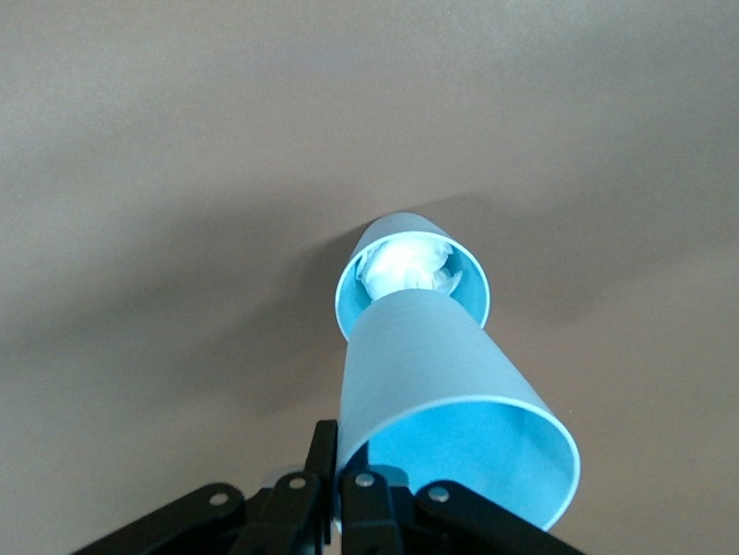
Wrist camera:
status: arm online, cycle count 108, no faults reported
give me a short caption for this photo black gripper with two blue cups
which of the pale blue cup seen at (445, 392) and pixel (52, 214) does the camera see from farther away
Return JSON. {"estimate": "pixel (52, 214)"}
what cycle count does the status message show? 108 cycles
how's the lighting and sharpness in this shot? dim, soft shadows, a bit grainy
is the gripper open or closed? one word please closed
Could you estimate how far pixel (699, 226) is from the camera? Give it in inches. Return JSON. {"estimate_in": 12}
